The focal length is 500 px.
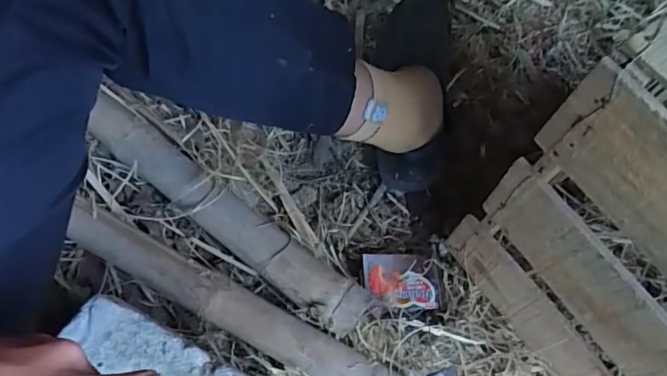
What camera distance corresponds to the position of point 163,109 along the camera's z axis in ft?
1.99

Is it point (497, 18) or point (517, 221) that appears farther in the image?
point (497, 18)

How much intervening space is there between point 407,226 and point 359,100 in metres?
0.20

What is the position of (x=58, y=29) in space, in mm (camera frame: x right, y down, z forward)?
(-159, -91, 286)

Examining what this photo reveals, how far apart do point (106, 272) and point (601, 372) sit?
1.669 ft

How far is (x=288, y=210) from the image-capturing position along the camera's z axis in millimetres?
599

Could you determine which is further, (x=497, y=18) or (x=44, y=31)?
(x=497, y=18)

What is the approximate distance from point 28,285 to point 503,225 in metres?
0.38

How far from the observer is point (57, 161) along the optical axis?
301 millimetres

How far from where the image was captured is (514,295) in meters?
0.52

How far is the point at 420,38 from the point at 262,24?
384mm

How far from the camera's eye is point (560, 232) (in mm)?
397

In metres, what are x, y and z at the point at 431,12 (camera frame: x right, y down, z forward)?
(0.138, -0.246, 0.696)

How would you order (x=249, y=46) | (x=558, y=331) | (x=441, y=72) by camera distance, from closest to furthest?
(x=249, y=46), (x=558, y=331), (x=441, y=72)

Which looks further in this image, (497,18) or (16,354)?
(497,18)

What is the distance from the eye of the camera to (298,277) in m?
0.52

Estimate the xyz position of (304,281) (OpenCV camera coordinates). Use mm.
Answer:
(-31, 98, 517)

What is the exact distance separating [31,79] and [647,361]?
0.47m

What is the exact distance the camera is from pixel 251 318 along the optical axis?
0.51 m

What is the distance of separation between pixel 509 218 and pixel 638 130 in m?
0.17

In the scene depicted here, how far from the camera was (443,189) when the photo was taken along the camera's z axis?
62.5 centimetres

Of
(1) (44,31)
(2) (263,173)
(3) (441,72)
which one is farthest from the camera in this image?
(3) (441,72)

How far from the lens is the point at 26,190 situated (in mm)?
287
